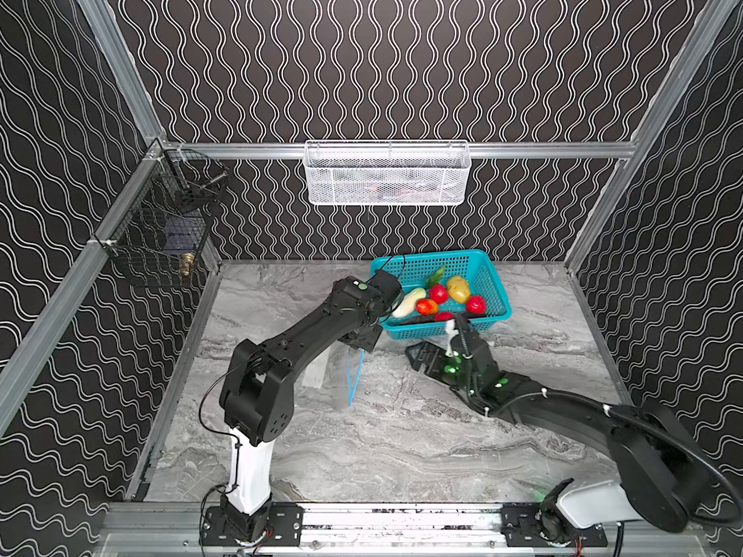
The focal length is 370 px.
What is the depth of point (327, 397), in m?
0.941
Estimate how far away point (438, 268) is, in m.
1.123
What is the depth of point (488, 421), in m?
0.901
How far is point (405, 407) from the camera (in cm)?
92.4
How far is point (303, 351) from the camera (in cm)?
53.7
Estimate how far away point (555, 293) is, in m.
1.156
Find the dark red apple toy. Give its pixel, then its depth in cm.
(439, 294), 107.8 cm
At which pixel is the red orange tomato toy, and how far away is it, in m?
(425, 306), 1.045 m
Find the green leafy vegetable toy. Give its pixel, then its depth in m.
(434, 280), 1.116 m
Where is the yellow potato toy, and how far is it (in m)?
(457, 289), 1.103 m
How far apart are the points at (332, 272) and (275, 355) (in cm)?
71.2
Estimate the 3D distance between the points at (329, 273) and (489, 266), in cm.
49.4
